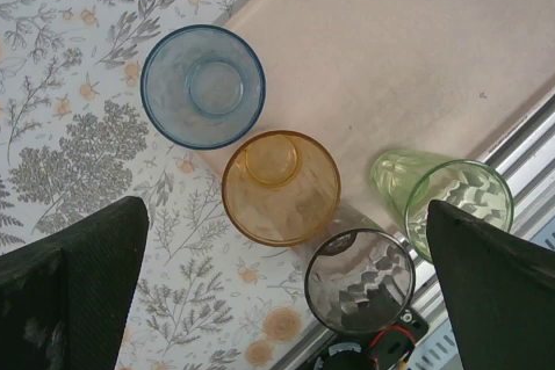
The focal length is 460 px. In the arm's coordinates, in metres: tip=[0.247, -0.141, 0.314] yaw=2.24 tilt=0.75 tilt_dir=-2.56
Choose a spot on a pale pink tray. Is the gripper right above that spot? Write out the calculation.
Pale pink tray: at (420, 27)
Going straight down, the gripper lands at: (264, 132)
Gap right in the picture ≈ 0.155 m
Gap up in the picture ≈ 0.103 m
Picture right, in the arm's axes = (cos(yaw), sin(yaw)) = (cos(2.24), sin(2.24)) = (-0.620, 0.784)
Picture up, in the arm's axes = (-sin(yaw), cos(yaw)) = (-0.784, -0.620)
Move = gap right × picture right + gap up × picture up = 0.155 × (-0.620, 0.784) + 0.103 × (-0.784, -0.620) = (-0.177, 0.058) m
Goal = tip + move = (0.247, -0.141) + (-0.177, 0.058) = (0.070, -0.083) m
Distance to move = √((-0.177)² + 0.058²) = 0.186 m
Lined up (within 0.02 m)? 0.186 ≥ 0.02, so no
